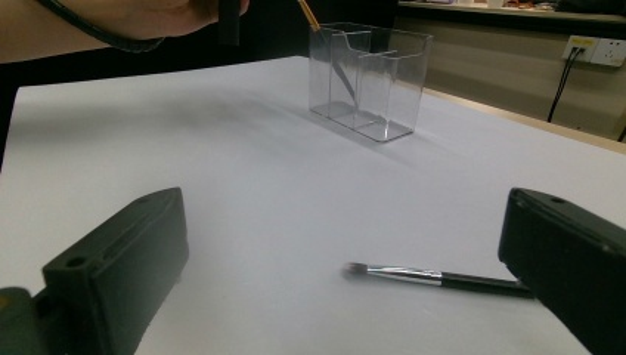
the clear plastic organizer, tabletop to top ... 9.6cm.
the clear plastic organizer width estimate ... 12.9cm.
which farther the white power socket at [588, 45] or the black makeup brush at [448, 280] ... The white power socket.
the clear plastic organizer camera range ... 31.4cm.
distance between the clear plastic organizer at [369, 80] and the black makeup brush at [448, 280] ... 20.6cm.
